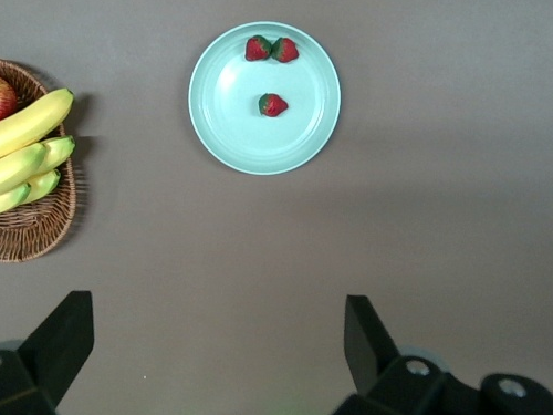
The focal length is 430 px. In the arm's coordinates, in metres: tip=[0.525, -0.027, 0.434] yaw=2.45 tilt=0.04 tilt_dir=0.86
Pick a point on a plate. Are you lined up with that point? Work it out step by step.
Plate: pixel (221, 107)
Going straight down, the gripper lands at: (239, 163)
Error right in the picture ≈ -0.023 m
Error up in the picture ≈ 0.076 m
Picture right, in the arm's axes = (cos(yaw), sin(yaw)) = (cos(2.45), sin(2.45)) = (-0.770, 0.638)
Picture up, in the arm's axes = (-sin(yaw), cos(yaw)) = (-0.638, -0.770)
Move = error right * picture right + error up * picture up = -0.023 * (-0.770, 0.638) + 0.076 * (-0.638, -0.770) = (-0.031, -0.073) m
Target = tip + move = (0.525, -0.027) + (-0.031, -0.073) = (0.494, -0.100) m
Length of the move = sqrt((-0.031)^2 + (-0.073)^2) = 0.079 m
Lined up (within 0.02 m)? 0.079 >= 0.02, so no
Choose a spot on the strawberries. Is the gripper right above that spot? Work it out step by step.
Strawberries: pixel (258, 49)
Going straight down, the gripper lands at: (239, 163)
Error right in the picture ≈ 0.027 m
Error up in the picture ≈ 0.149 m
Picture right, in the arm's axes = (cos(yaw), sin(yaw)) = (cos(2.45), sin(2.45)) = (-0.770, 0.638)
Picture up, in the arm's axes = (-sin(yaw), cos(yaw)) = (-0.638, -0.770)
Move = error right * picture right + error up * picture up = 0.027 * (-0.770, 0.638) + 0.149 * (-0.638, -0.770) = (-0.116, -0.098) m
Target = tip + move = (0.525, -0.027) + (-0.116, -0.098) = (0.409, -0.125) m
Length of the move = sqrt((-0.116)^2 + (-0.098)^2) = 0.152 m
Lined up (within 0.02 m)? 0.152 >= 0.02, so no
